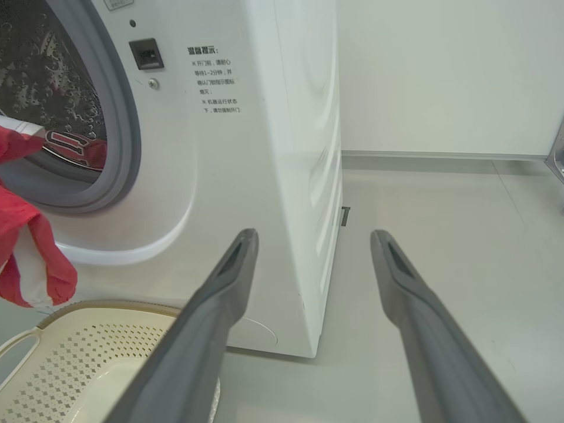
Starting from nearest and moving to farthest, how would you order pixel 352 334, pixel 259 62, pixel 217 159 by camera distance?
pixel 259 62 → pixel 217 159 → pixel 352 334

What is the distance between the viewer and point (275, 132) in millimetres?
240

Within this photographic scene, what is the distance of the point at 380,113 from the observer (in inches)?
32.40

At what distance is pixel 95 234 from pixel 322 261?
0.34 m

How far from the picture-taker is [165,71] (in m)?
0.24

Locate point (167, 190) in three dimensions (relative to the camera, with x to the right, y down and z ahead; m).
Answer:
(-0.123, -0.023, 0.319)

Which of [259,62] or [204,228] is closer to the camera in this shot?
[259,62]

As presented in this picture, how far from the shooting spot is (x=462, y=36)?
66.3 cm

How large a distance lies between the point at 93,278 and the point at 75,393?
22.3 centimetres

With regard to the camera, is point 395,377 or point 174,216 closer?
point 174,216

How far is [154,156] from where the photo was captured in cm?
29.8

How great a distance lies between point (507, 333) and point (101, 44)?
0.68m

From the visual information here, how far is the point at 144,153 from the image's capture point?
0.30 m

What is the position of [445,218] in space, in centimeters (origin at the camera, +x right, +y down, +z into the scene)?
(43.2, 1.6, 72.8)

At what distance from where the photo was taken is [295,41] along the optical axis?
0.925 feet

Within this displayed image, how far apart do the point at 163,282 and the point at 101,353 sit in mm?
252

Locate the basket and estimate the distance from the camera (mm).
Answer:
[104, 353], 514 mm

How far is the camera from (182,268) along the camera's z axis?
368 mm
